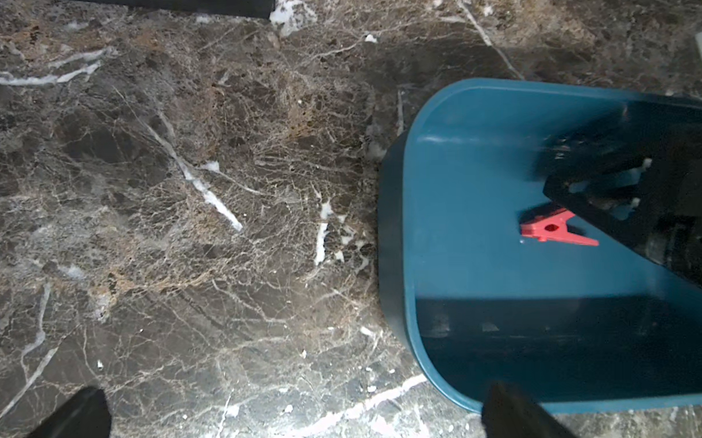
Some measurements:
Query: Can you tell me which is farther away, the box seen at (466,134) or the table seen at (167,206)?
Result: the box
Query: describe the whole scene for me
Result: A teal-blue bin sits on a dark brown marble surface with white veins. Inside it is a small red clip, with a black gripper-like part reaching in from the right. Another dark object is partly visible along the top edge.
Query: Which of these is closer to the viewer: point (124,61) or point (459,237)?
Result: point (124,61)
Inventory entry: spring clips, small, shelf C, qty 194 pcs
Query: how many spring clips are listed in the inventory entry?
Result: 194 pcs
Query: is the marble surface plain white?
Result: No, it's dark brown and grey with white veins.
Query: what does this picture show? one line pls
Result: A top-down view of a blue bin on veined dark marble, with a small red clip inside and a black gripper-like part beside it.
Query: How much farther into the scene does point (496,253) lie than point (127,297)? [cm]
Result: 7.7 cm
